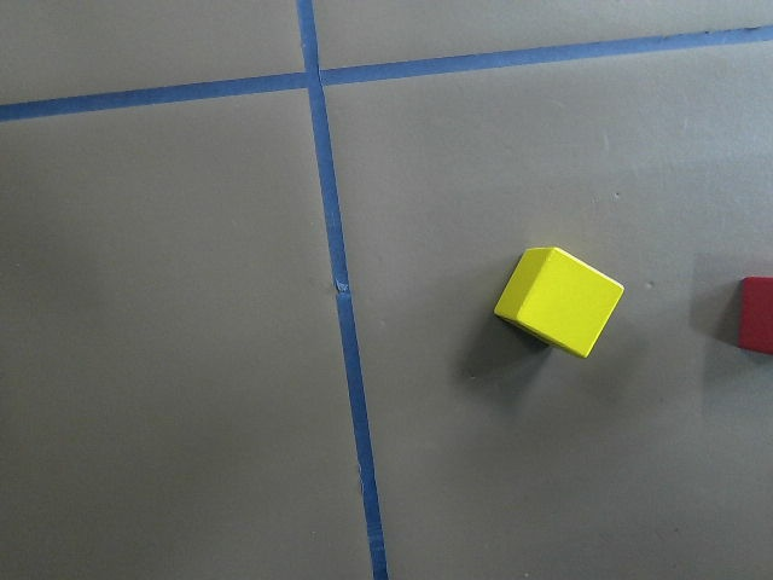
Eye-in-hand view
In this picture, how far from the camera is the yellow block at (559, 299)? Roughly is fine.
About 0.32m from the camera.
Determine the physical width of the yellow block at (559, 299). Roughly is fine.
I'd estimate 0.06m.
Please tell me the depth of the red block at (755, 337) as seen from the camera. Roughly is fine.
Estimated at 0.37m.
